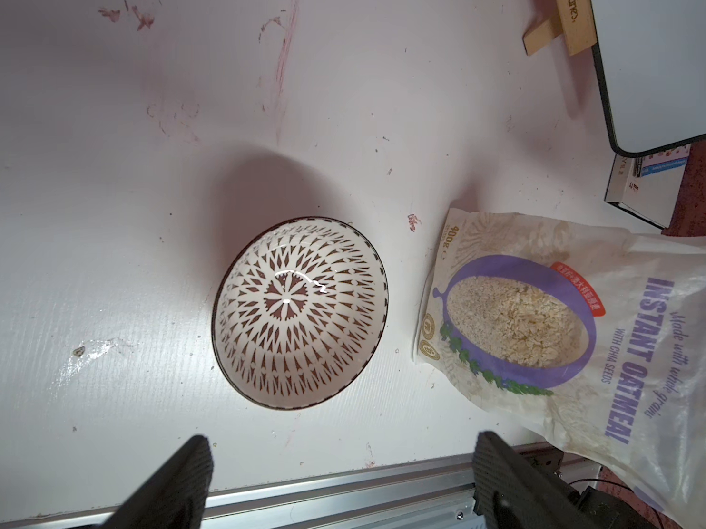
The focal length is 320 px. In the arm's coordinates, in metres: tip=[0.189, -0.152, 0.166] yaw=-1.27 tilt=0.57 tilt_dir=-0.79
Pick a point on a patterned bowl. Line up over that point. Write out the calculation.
Patterned bowl: pixel (300, 307)
Spot straight below the gripper: (241, 309)
Gap right in the picture ≈ 0.044 m
Gap up in the picture ≈ -0.010 m
Picture right, in the arm's axes = (cos(yaw), sin(yaw)) = (cos(-1.27), sin(-1.27)) = (0.296, -0.955)
Picture up, in the arm's axes = (-sin(yaw), cos(yaw)) = (0.955, 0.296)
Move = gap right · picture right + gap up · picture up = 0.044 · (0.296, -0.955) + (-0.010) · (0.955, 0.296) = (0.003, -0.045) m
Goal = tip + move = (0.189, -0.152) + (0.003, -0.045) = (0.192, -0.197) m
Distance to move = √(0.003² + (-0.045)²) = 0.045 m
Lined up before moving (within 0.02 m)? 0.045 ≥ 0.02, so no
